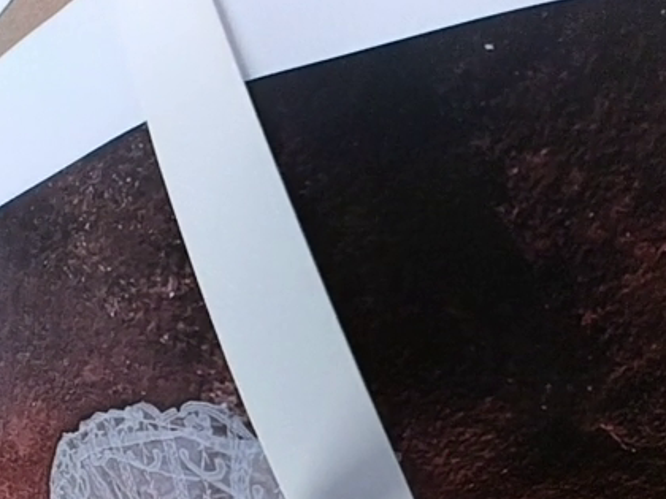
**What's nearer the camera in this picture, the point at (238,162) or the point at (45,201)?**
the point at (238,162)

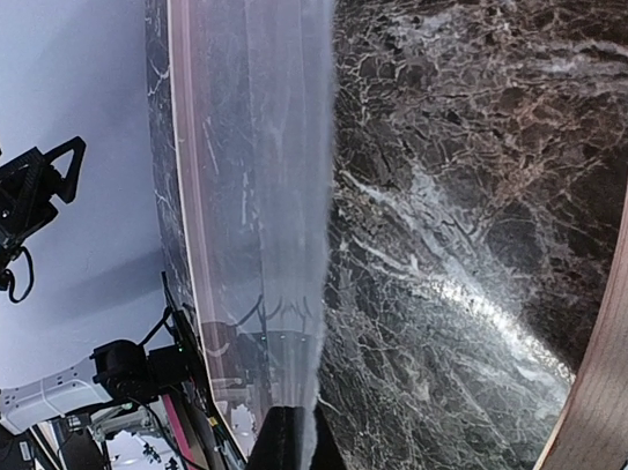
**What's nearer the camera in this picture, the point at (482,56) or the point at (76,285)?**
the point at (482,56)

